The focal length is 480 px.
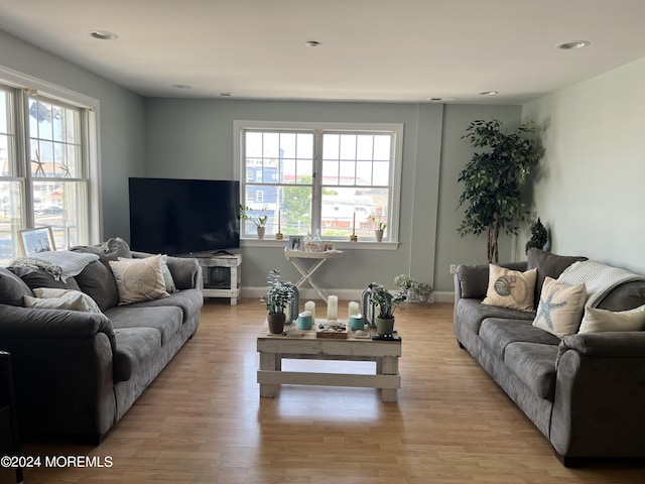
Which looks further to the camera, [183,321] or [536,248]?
[536,248]

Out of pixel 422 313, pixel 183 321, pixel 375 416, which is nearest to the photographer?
pixel 375 416

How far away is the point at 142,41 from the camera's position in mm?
3275

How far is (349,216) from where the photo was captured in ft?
19.2

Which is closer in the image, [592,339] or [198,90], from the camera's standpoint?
[592,339]

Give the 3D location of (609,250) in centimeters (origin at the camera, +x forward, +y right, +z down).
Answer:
(381, 229, 7)

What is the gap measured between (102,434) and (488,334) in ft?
8.33

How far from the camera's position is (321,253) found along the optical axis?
5352 millimetres

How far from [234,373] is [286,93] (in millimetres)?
3043

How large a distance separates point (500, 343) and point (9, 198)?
11.8 ft

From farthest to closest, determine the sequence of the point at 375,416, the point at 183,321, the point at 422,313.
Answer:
the point at 422,313 > the point at 183,321 > the point at 375,416

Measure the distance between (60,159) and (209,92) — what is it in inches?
68.3

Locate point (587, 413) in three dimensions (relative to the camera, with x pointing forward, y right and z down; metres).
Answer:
(2.37, 1.31, 0.85)

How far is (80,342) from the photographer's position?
2.42 m

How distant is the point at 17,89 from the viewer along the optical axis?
3463 millimetres

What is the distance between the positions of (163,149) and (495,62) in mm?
3860

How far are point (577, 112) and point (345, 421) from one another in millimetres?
3463

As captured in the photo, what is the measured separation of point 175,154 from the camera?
18.8ft

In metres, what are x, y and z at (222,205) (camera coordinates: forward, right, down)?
(5.48, -1.15, -0.42)

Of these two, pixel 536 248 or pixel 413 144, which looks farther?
pixel 413 144

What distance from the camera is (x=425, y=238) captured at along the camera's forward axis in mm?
5754

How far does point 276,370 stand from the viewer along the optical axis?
319 centimetres

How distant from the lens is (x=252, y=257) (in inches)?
230
